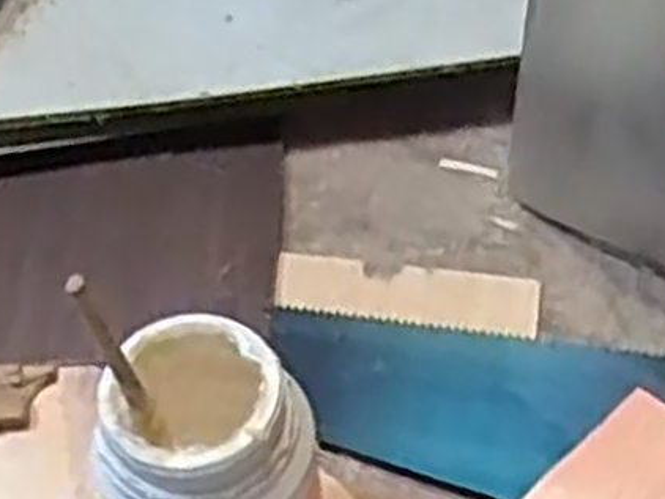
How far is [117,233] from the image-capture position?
613mm

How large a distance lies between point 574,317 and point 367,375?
0.10 m

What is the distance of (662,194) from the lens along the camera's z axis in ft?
1.76

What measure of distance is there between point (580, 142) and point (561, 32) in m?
0.05

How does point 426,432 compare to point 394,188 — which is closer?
point 426,432

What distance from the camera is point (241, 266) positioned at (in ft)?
1.99

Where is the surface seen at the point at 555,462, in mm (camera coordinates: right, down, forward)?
(94, 90, 521)

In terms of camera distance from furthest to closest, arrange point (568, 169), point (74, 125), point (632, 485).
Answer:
point (74, 125)
point (568, 169)
point (632, 485)

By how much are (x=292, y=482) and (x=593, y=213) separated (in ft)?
0.75

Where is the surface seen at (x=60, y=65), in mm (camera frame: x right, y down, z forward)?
(-145, -98, 645)

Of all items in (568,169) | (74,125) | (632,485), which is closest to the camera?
(632,485)

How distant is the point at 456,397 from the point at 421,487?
4.5 cm

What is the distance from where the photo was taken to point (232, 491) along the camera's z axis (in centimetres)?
40.9

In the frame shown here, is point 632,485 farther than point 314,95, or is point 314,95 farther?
point 314,95

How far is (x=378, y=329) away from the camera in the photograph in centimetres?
57.1

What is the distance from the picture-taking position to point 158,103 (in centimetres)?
62.5

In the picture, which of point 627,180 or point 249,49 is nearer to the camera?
point 627,180

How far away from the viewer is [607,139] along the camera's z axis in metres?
0.54

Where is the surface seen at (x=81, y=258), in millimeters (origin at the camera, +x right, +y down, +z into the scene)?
(-125, 5, 604)

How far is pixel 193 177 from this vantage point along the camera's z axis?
64.2cm

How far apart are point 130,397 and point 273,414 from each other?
0.05m

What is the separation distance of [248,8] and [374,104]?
0.09 metres

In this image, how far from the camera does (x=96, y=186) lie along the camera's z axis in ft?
2.07
